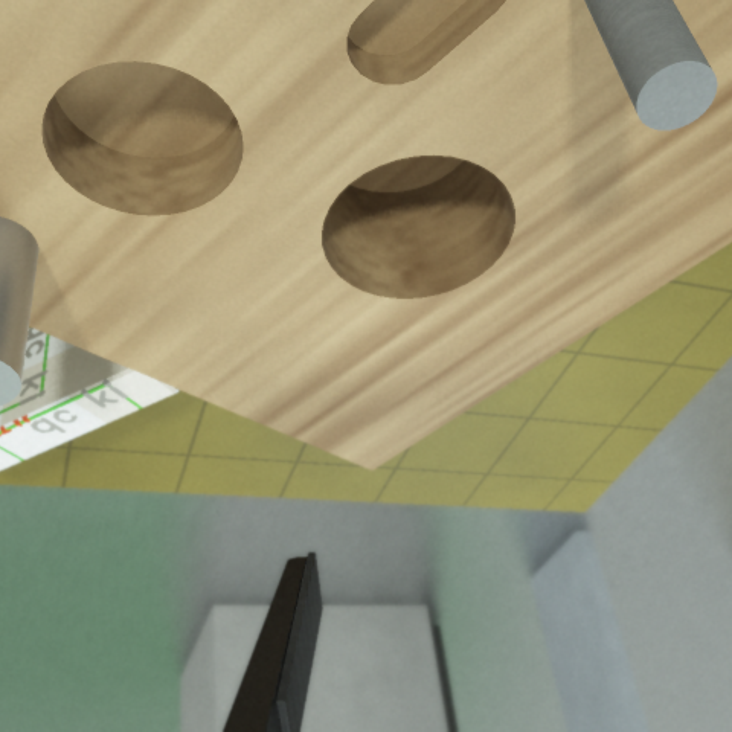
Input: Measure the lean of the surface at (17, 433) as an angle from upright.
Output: 89 degrees
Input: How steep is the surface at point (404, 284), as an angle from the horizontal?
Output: 90 degrees
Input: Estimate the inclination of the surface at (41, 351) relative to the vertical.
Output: 0 degrees
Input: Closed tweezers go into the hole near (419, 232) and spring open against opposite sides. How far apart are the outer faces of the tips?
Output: 3.9 cm
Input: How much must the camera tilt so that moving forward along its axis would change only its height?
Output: 52 degrees
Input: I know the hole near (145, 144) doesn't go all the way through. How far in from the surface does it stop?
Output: 1.6 cm
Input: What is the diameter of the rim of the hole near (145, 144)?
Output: 3.2 cm
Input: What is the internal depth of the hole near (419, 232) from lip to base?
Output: 3.4 cm
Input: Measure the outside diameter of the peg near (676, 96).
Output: 1.1 cm
